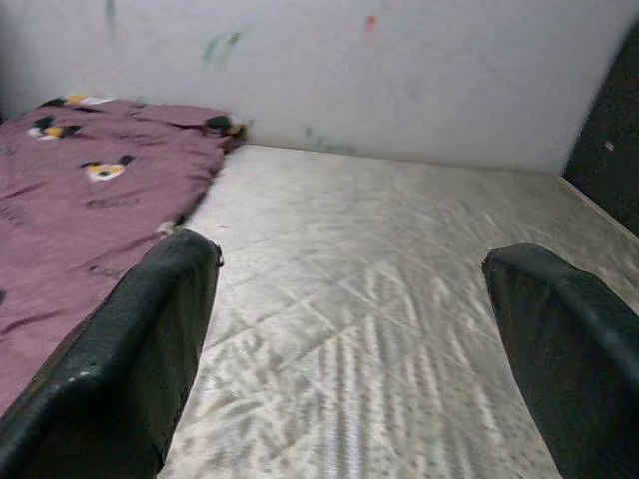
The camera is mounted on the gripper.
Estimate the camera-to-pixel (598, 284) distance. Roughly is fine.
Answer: 74 millimeters
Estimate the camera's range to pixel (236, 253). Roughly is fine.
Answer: 795 millimeters
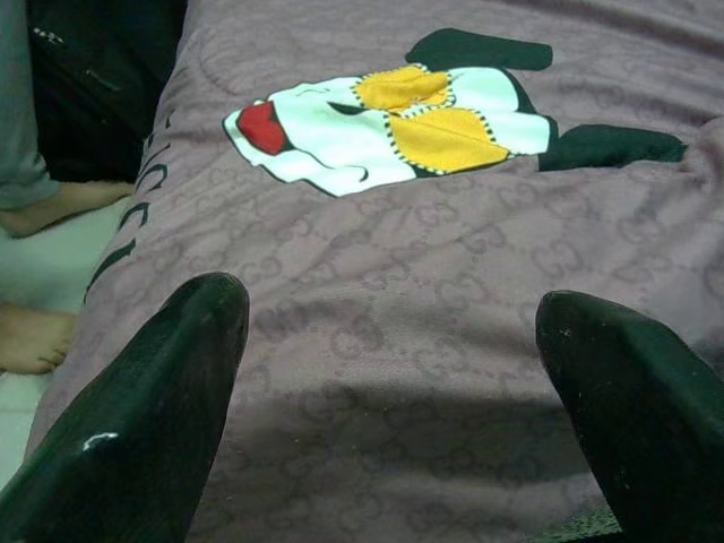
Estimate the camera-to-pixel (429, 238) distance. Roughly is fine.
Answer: 170 millimeters
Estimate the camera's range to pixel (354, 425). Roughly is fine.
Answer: 141 millimeters
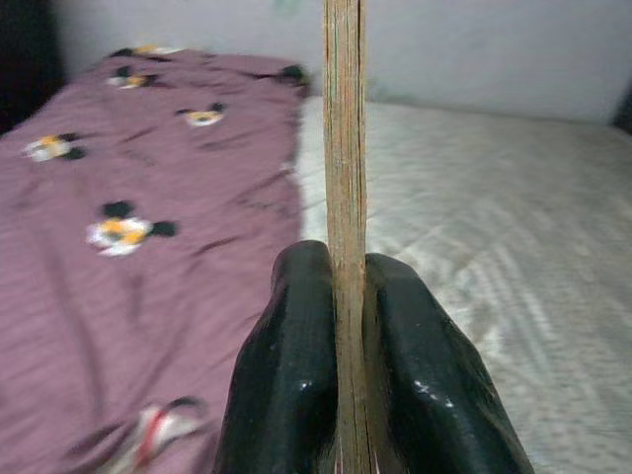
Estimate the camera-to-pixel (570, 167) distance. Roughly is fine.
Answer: 1077 millimeters
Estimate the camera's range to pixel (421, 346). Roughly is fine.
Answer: 63 millimeters
